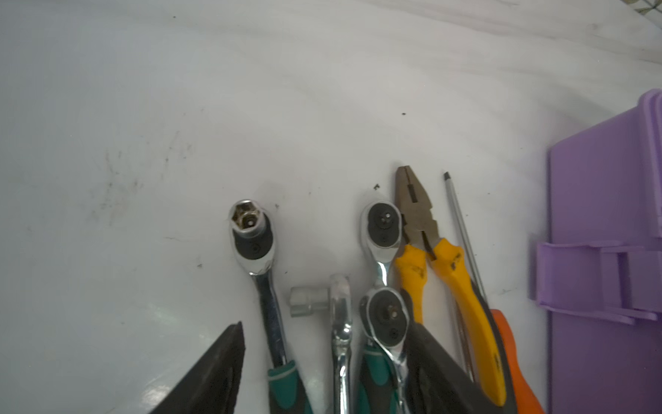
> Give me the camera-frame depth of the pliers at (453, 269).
168 millimetres
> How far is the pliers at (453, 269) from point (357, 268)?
63 millimetres
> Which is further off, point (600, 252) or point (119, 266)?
point (600, 252)
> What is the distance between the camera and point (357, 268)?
179 millimetres
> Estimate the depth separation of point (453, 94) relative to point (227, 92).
52 millimetres
